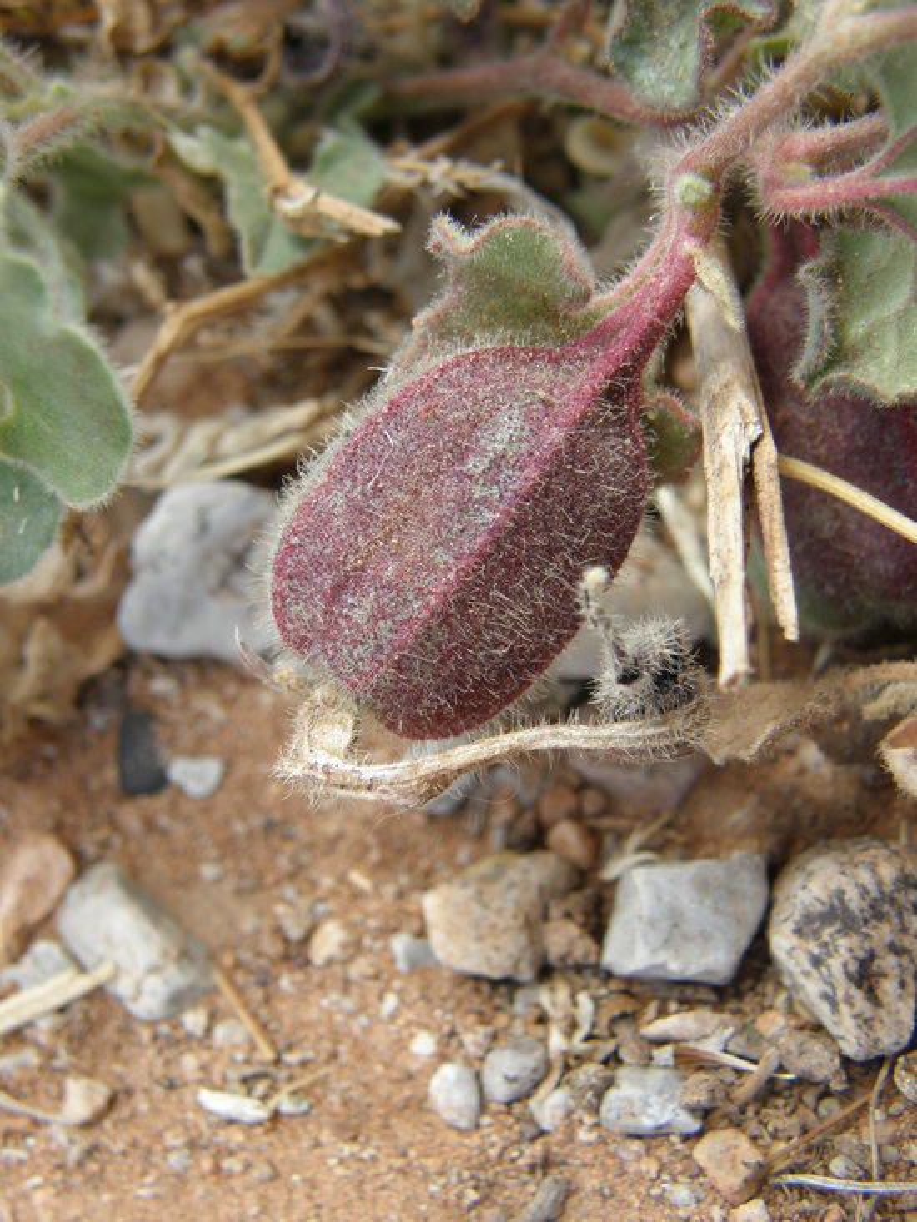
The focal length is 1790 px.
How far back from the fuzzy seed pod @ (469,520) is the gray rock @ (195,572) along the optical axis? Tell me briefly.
Something like 4.3 cm.
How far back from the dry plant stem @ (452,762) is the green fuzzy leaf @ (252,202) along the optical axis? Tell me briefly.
Something like 3.0 cm.
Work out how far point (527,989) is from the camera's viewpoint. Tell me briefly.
Somewhere near 15.0 cm.
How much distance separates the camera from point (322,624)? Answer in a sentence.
It's 13.4 cm away.
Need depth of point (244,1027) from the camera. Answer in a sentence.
Point (244,1027) sits about 15.2 cm away.
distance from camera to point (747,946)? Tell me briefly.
About 14.4 cm from the camera.
